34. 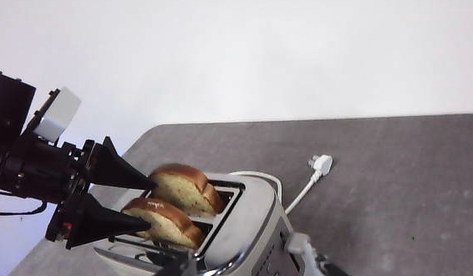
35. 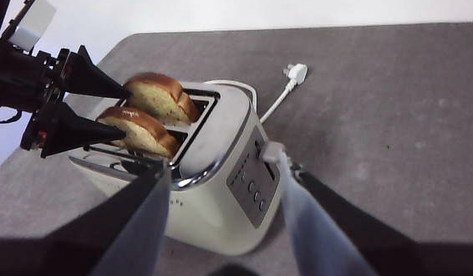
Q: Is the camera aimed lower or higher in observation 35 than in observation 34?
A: lower
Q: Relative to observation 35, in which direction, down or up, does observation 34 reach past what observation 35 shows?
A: up
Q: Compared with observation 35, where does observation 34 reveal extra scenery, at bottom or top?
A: top
